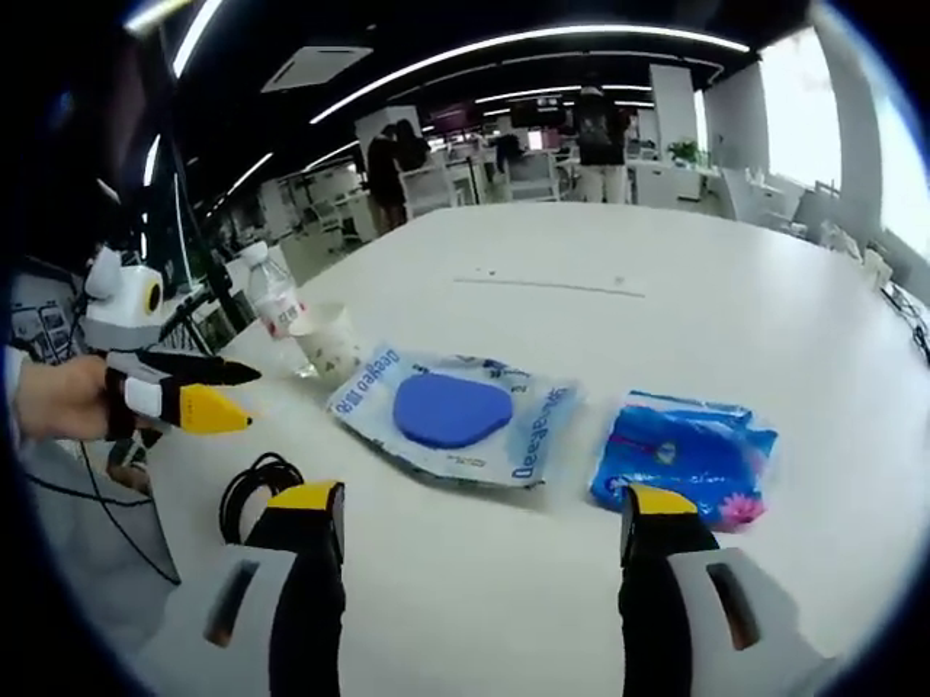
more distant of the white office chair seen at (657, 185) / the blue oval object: The white office chair.
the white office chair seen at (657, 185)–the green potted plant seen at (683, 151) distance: 68.6 centimeters.
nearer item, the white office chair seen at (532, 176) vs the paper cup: The paper cup.
